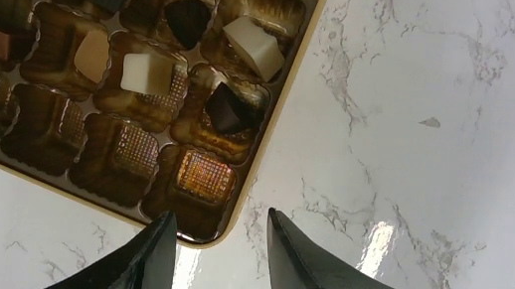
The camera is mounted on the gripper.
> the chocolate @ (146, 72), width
2.1cm
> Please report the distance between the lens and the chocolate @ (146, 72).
20.3cm
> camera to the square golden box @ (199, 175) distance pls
24.3cm
